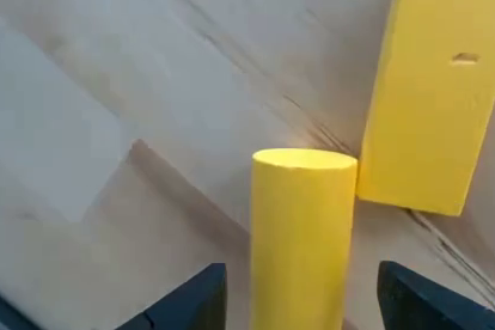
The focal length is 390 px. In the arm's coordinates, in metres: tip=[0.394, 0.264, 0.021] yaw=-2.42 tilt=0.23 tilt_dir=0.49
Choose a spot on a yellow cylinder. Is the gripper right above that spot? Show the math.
Yellow cylinder: pixel (304, 178)
Spot straight below the gripper: (305, 277)
Error right in the picture ~ 0.000 m
Error up in the picture ~ 0.030 m
Picture right, in the arm's axes = (cos(yaw), sin(yaw)) = (cos(-2.42), sin(-2.42)) = (-0.751, -0.661)
Picture up, in the arm's axes = (-sin(yaw), cos(yaw)) = (0.661, -0.751)
Move = error right * picture right + error up * picture up = 0.000 * (-0.751, -0.661) + 0.030 * (0.661, -0.751) = (0.020, -0.023) m
New position = tip + move = (0.394, 0.264) + (0.020, -0.023) = (0.414, 0.241) m
Length of the move = sqrt(0.020**2 + (-0.023)**2) = 0.030 m
Lined up (within 0.02 m)? 0.030 >= 0.02, so no
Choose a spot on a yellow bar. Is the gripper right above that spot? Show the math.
Yellow bar: pixel (450, 31)
Spot straight below the gripper: (305, 277)
Error right in the picture ~ 0.032 m
Error up in the picture ~ 0.064 m
Picture right, in the arm's axes = (cos(yaw), sin(yaw)) = (cos(-2.42), sin(-2.42)) = (-0.751, -0.661)
Picture up, in the arm's axes = (-sin(yaw), cos(yaw)) = (0.661, -0.751)
Move = error right * picture right + error up * picture up = 0.032 * (-0.751, -0.661) + 0.064 * (0.661, -0.751) = (0.018, -0.069) m
New position = tip + move = (0.394, 0.264) + (0.018, -0.069) = (0.412, 0.195) m
Length of the move = sqrt(0.018**2 + (-0.069)**2) = 0.071 m
Lined up (within 0.02 m)? 0.071 >= 0.02, so no
